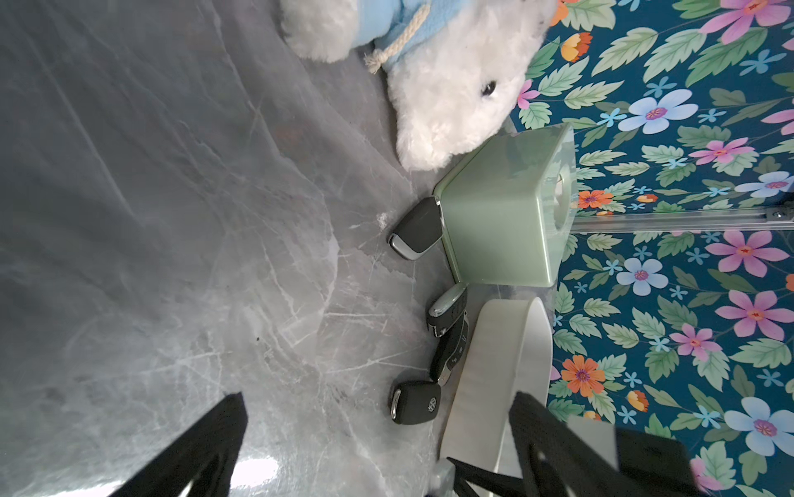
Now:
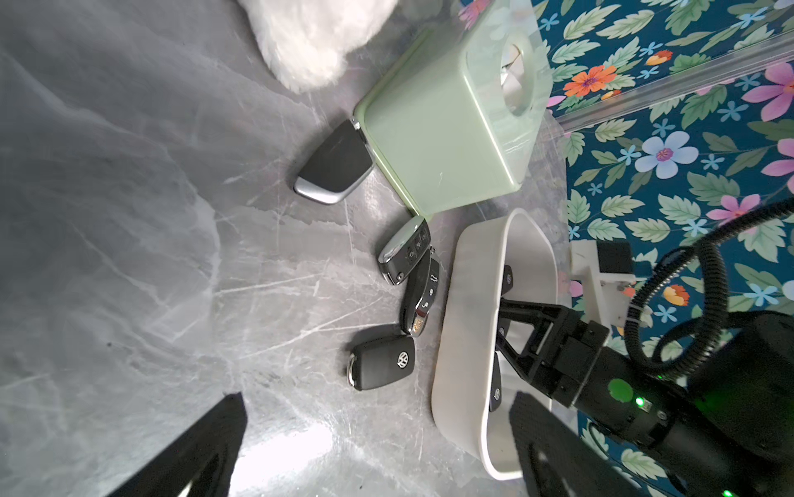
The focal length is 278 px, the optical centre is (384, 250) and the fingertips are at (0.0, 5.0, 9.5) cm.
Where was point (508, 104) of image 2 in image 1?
[555, 220]
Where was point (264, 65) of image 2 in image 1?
[393, 147]
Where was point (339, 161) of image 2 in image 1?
[423, 228]
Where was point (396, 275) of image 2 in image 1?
[440, 329]
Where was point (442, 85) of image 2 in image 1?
[517, 198]
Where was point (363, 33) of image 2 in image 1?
[471, 148]
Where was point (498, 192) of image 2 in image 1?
[535, 285]
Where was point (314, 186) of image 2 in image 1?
[404, 244]
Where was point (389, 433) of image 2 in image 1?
[404, 470]
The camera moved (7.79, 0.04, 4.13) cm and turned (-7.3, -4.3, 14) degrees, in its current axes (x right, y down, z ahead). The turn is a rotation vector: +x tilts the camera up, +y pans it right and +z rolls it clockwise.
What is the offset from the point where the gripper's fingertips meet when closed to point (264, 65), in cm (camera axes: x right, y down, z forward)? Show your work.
Same point in image 1: (393, 147)
Lens distortion: small
Corrected for the turn = (393, 147) rotated by (7.3, 4.3, -14) degrees = (384, 103)
Shift in x = 384 - 264 = 120 px
Pixels from centre = 384 - 384 = 0 px
Depth = (focal length * move right - pixels from centre * move ahead) / shift = (278 * 7.79 - 0 * 4.13) / 120 = (2165.62 - 0) / 120 = 2165.62 / 120 = 18.0 cm
Right of the camera: about -7.8 cm
Down from the camera: about -11.2 cm
From the fingertips = (right, down, depth) - fingertips = (-7.8, -11.2, 18.0) - (0.0, 5.0, 9.5) = (-7.8, -16.2, 8.5) cm
If I closed now, would that point be between the fingertips? no
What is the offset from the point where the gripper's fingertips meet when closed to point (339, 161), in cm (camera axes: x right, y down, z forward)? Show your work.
Same point in image 1: (423, 228)
Lens distortion: small
Corrected for the turn = (423, 228) rotated by (7.3, 4.3, -14) degrees = (434, 180)
Shift in x = 434 - 339 = 95 px
Pixels from centre = 434 - 384 = 50 px
Depth = (focal length * move right - pixels from centre * move ahead) / shift = (278 * 7.79 - 50 * 4.13) / 95 = (2165.62 - 206.5) / 95 = 1959.12 / 95 = 20.6 cm
Right of the camera: about -3.3 cm
Down from the camera: about -6.1 cm
From the fingertips = (right, down, depth) - fingertips = (-3.3, -6.1, 20.6) - (0.0, 5.0, 9.5) = (-3.3, -11.1, 11.1) cm
If I closed now, would that point be between the fingertips? no
